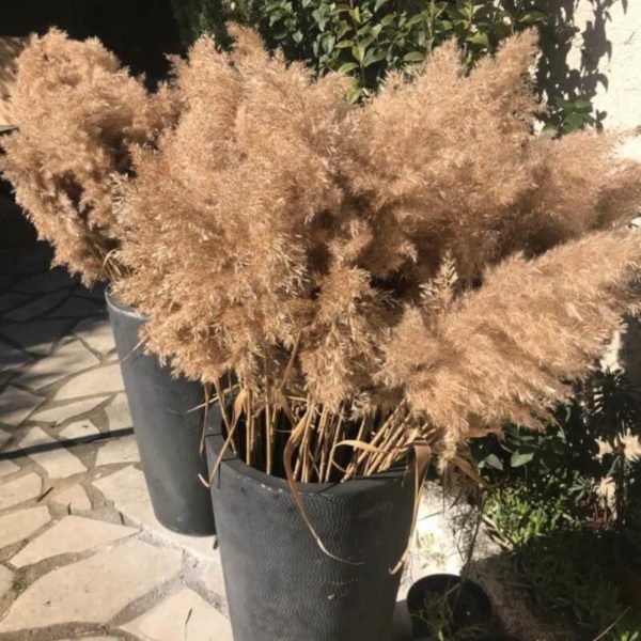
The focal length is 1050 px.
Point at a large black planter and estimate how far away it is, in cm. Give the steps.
Location: (163, 430)
Edges: (112, 297), (198, 534)
Apparent span = sqrt((198 - 112)**2 + (534 - 297)**2) = 252 px
Physical span ~ 64.8 cm
Depth = focal length * physical span / apparent span = 1050 * 64.8 / 252 = 270.0 cm
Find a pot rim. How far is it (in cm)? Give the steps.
Location: (307, 488)
Edges: (221, 465), (411, 480)
Apparent span = sqrt((411 - 221)**2 + (480 - 465)**2) = 191 px
Physical span ~ 36.5 cm
Depth = focal length * physical span / apparent span = 1050 * 36.5 / 191 = 200.7 cm
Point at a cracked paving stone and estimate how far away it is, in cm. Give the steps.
Location: (71, 540)
Edges: (11, 559), (137, 529)
Apparent span = sqrt((137 - 11)**2 + (559 - 529)**2) = 130 px
Physical span ~ 36.1 cm
Depth = focal length * physical span / apparent span = 1050 * 36.1 / 130 = 291.6 cm
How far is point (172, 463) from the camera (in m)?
2.76
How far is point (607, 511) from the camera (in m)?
2.71
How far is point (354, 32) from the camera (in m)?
2.98
